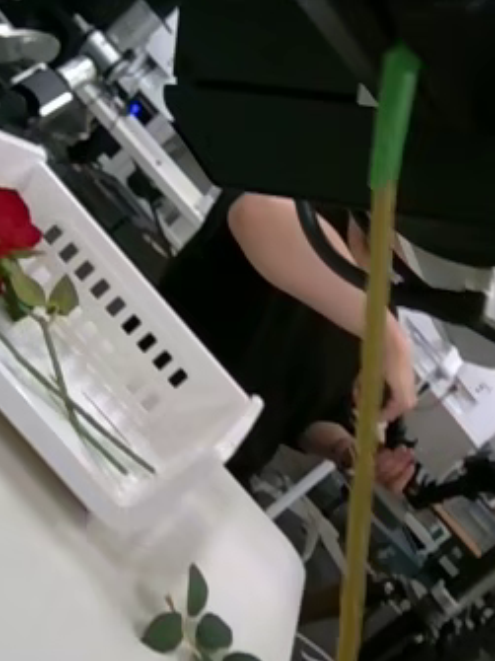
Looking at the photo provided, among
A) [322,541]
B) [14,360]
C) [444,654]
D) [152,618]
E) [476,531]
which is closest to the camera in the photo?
[152,618]

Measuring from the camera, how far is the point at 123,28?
2151 mm

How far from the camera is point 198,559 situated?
70.3cm

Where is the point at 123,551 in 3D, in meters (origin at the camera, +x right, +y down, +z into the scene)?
(-0.098, 0.176, 0.612)

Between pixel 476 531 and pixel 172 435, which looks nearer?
pixel 172 435

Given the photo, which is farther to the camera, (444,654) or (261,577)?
(444,654)

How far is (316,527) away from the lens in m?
3.492

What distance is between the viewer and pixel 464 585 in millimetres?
1005

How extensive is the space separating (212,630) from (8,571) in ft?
0.644

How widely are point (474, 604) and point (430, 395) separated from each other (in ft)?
6.316

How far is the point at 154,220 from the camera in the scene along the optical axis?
5537 mm

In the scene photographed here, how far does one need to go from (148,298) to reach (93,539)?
12.11 inches

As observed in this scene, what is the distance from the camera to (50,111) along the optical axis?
200.6 cm

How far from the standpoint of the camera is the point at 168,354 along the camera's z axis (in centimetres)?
83.8

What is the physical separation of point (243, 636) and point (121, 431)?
0.768 ft

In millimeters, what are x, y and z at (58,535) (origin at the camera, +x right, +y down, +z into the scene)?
(-135, 147, 553)

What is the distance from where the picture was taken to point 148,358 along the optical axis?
83.0cm

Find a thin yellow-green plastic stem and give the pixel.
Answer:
(352,543)
